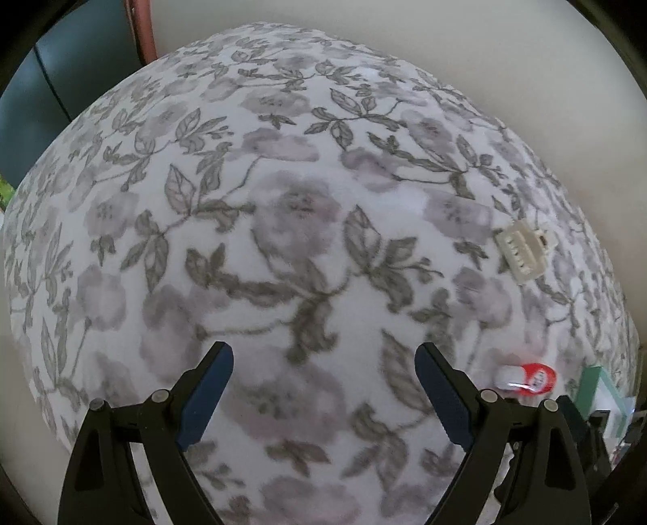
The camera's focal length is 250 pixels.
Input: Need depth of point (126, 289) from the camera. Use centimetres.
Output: Around 13.5 cm.
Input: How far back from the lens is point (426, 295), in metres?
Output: Around 0.158 m.
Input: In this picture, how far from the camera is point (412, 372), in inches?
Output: Around 5.6 in.
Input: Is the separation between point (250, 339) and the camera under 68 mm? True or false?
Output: False.
